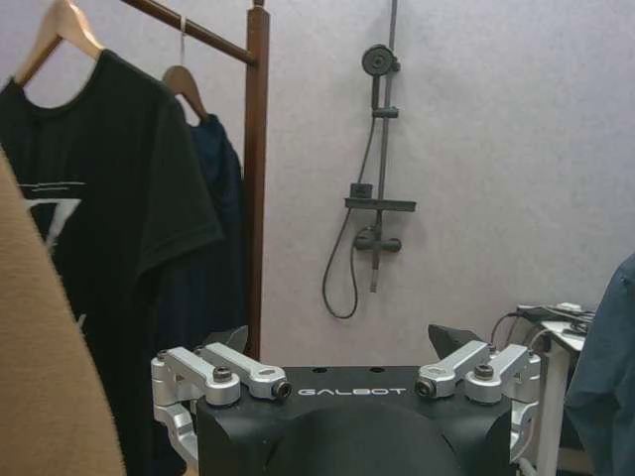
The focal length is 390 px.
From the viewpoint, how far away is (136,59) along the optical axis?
1.751 meters

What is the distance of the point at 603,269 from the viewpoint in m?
1.521

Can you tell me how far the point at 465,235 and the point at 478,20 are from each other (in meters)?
0.849

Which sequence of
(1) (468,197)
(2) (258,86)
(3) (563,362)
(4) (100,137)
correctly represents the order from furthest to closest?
(1) (468,197) → (3) (563,362) → (2) (258,86) → (4) (100,137)

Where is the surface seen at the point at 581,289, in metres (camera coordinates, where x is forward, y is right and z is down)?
(1.541, 1.045, 0.188)

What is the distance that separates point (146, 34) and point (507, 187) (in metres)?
1.712

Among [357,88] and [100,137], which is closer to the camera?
[100,137]

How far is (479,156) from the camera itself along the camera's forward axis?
5.136ft

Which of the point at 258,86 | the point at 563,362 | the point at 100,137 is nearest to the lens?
the point at 100,137

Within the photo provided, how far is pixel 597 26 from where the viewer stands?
1.459 metres

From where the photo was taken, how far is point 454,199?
1595mm

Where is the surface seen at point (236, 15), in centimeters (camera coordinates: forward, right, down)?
(168.4, -35.7, -98.2)

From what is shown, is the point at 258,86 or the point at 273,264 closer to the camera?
the point at 258,86

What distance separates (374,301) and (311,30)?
118.2 centimetres

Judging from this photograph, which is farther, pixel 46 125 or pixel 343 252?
pixel 343 252

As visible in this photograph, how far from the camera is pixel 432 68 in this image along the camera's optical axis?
1.569m

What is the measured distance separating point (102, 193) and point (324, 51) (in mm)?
1397

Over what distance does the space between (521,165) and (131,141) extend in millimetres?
1505

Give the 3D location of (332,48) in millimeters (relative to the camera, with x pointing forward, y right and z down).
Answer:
(1626, 58, -810)

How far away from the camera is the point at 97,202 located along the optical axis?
489mm

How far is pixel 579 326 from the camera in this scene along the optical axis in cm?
125.2

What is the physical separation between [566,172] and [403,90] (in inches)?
28.15

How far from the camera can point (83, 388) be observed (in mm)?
290
